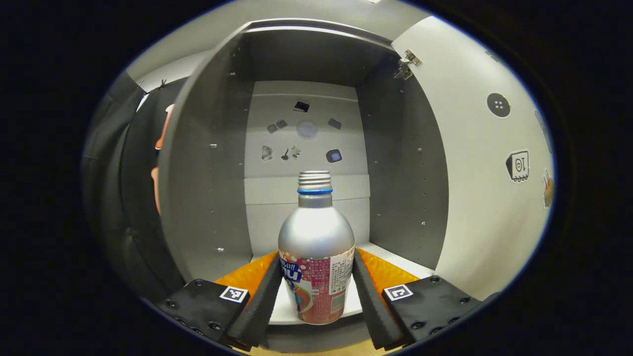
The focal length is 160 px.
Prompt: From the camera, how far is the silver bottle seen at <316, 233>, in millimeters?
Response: 96 millimeters

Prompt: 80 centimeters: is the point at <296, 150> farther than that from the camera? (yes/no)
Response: No

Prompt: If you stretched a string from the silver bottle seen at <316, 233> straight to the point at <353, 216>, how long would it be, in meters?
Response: 0.365 meters

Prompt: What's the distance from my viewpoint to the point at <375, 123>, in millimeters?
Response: 403 millimeters

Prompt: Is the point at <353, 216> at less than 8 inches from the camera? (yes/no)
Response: No

